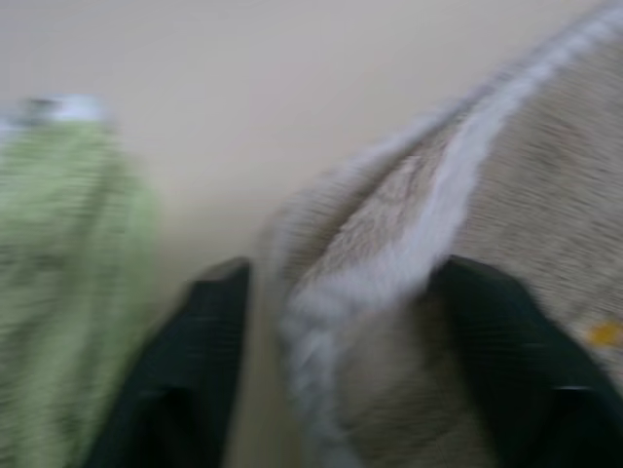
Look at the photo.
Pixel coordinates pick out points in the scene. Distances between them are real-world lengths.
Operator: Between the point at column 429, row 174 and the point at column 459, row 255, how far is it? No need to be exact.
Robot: approximately 2cm
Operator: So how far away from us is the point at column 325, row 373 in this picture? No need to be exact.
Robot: approximately 8cm
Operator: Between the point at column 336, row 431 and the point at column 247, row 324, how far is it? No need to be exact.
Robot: approximately 3cm
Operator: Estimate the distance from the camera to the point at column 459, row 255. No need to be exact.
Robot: approximately 9cm
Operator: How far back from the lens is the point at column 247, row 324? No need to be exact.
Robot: approximately 9cm
